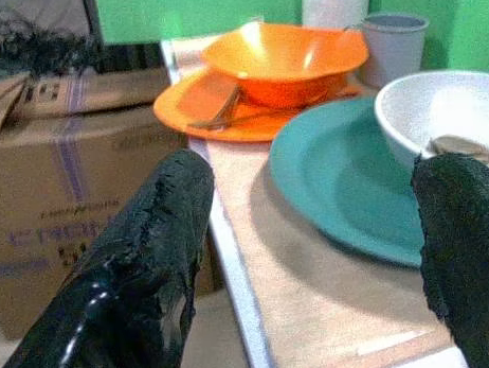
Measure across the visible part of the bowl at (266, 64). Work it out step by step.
Real size: about 16.3 cm
Edges: (204, 60), (352, 70)
Size in pixels = sqrt((352 - 204)^2 + (70 - 60)^2) = 148 px
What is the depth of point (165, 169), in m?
0.087
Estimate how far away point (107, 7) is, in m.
0.726
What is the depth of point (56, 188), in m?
0.854
